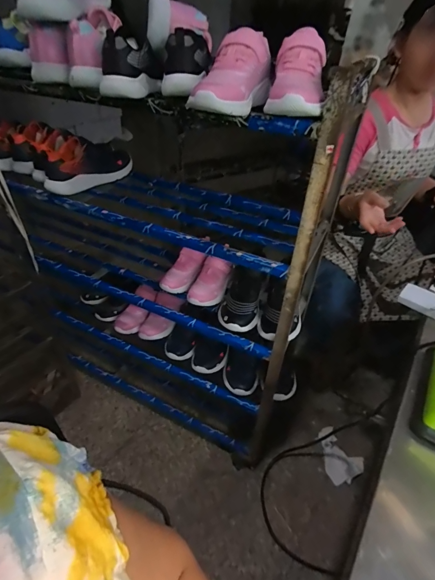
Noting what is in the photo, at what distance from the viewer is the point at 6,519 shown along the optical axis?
14.2 cm

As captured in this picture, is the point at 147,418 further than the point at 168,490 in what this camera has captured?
Yes

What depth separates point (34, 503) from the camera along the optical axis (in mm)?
154

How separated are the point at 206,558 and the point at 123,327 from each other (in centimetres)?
69.0

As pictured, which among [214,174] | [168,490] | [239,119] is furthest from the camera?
[214,174]

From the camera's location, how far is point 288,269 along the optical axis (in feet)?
1.95

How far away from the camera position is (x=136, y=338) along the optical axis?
1.06 metres

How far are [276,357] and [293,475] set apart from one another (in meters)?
0.58

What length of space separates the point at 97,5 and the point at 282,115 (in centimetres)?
47.0

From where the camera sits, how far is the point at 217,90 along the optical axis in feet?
1.39

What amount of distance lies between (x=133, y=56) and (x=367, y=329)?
1.08 m

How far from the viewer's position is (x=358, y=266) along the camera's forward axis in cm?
110.6

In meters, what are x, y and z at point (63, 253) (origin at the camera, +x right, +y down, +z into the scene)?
(-0.526, -0.124, 1.093)

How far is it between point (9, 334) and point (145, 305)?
0.58 m

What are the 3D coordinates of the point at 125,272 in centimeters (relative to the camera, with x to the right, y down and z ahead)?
(-28.1, -5.2, 98.1)

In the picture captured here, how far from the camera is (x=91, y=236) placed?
3.813ft

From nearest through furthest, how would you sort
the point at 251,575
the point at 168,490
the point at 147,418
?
the point at 251,575, the point at 168,490, the point at 147,418

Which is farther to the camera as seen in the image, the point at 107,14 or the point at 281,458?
the point at 281,458

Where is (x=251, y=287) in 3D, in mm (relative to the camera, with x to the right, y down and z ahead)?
(83, -5, 809)

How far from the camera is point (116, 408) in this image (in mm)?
1235

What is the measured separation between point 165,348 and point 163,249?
0.32 meters

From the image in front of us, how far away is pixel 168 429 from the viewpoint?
1178mm

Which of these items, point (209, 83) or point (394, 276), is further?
point (394, 276)
